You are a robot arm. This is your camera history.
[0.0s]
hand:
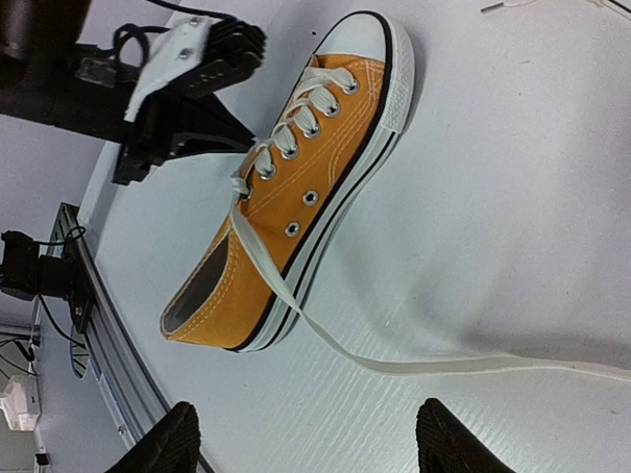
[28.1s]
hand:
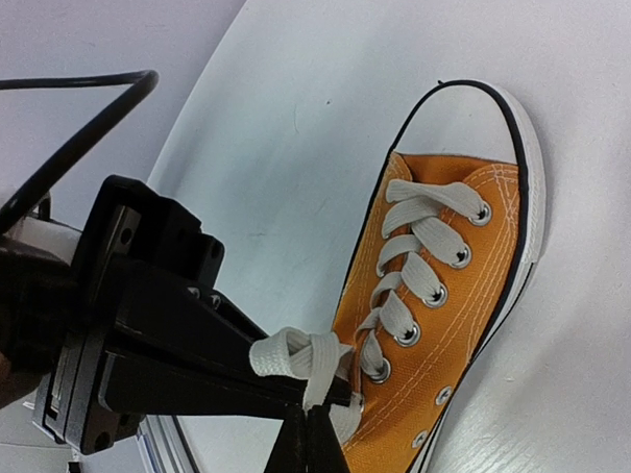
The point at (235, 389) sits 0.100 m from the camera.
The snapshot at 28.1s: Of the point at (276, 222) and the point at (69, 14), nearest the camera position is the point at (276, 222).
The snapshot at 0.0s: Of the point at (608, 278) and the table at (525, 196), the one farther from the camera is the table at (525, 196).
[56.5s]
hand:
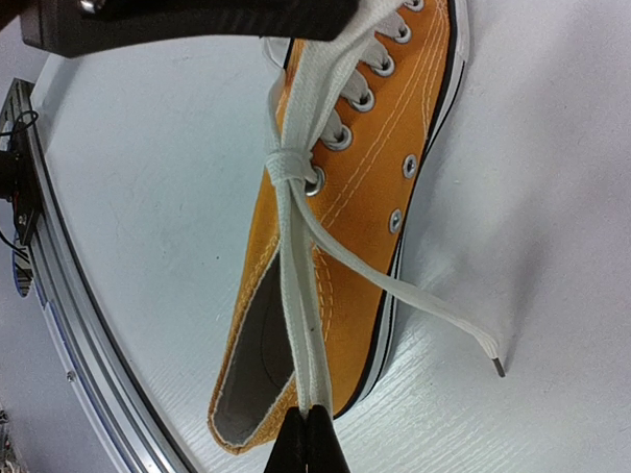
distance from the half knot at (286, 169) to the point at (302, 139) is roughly 0.010 m
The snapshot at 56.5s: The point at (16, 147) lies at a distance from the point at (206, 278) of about 0.408 m.
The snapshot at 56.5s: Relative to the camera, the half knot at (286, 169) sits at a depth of 0.096 m.
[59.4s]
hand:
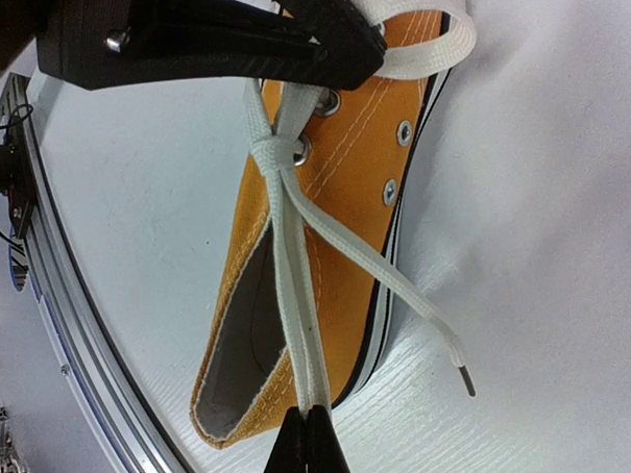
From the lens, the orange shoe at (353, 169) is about 0.102 m away.
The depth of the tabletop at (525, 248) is 0.127 m.
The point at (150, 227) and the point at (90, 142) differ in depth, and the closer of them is the point at (150, 227).
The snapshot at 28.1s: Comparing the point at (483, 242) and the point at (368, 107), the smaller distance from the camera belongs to the point at (483, 242).
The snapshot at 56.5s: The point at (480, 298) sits 0.145 m from the camera.
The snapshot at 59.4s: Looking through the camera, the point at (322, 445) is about 0.071 m away.
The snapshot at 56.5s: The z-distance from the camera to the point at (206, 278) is 0.216 m.
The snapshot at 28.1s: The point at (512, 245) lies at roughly 0.121 m from the camera.
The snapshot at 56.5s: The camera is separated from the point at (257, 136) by 0.202 m.
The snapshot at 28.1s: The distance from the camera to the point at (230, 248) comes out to 0.316 m.
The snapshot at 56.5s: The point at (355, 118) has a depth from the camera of 0.114 m.
